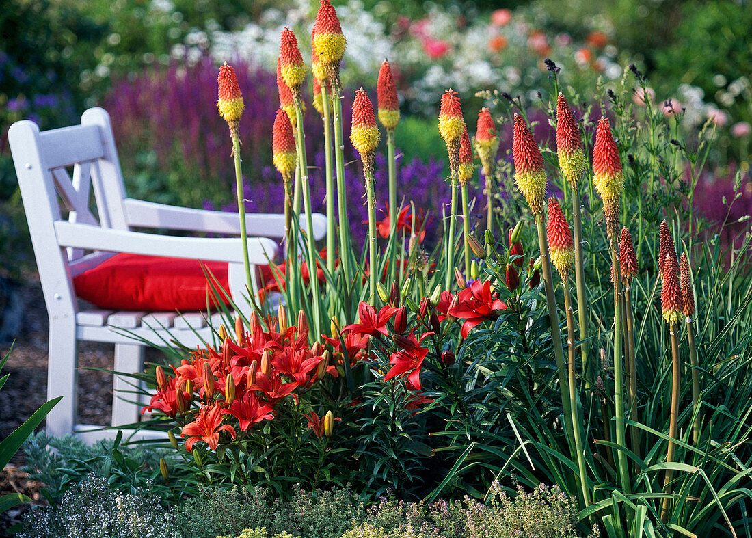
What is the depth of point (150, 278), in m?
5.05
